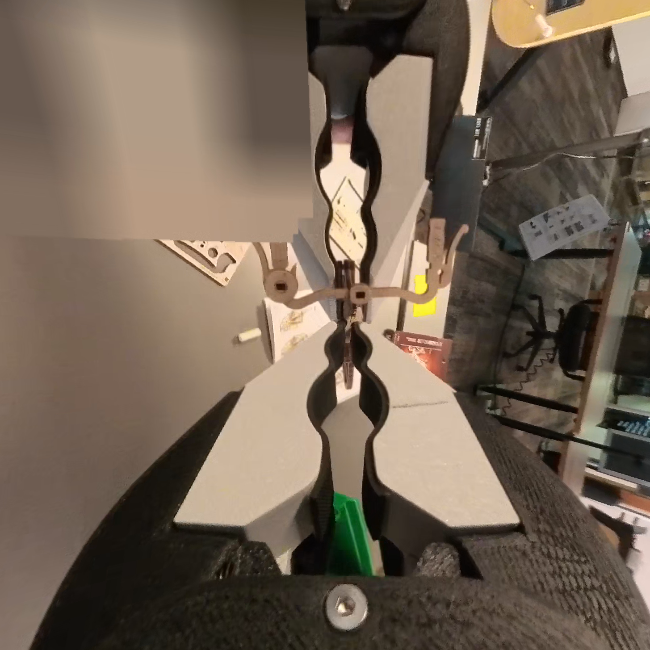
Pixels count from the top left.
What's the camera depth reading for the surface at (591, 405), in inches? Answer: 77.8 inches.
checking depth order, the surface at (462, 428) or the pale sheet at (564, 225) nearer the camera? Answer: The surface at (462, 428).
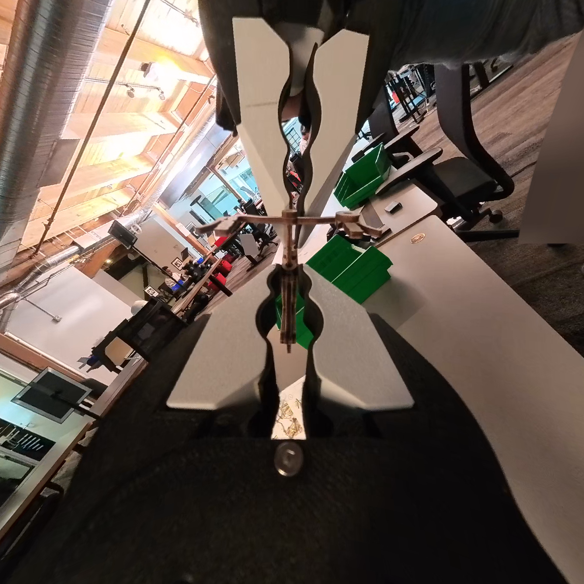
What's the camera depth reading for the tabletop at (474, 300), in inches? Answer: 15.3 inches.
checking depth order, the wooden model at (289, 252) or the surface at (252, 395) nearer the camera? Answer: The surface at (252, 395).
